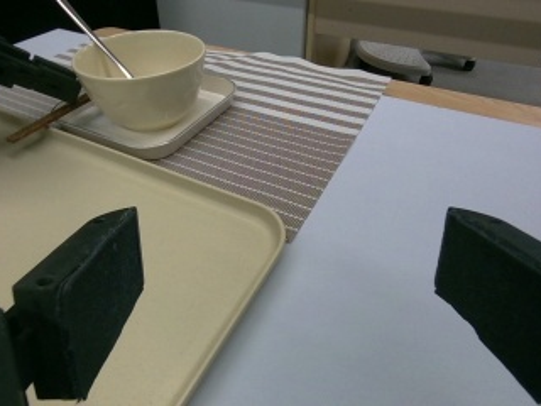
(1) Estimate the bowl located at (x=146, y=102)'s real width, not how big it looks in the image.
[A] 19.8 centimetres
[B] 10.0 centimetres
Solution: [B]
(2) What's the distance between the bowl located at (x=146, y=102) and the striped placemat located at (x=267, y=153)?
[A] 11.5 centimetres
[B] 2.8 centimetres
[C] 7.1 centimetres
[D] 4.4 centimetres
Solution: [A]
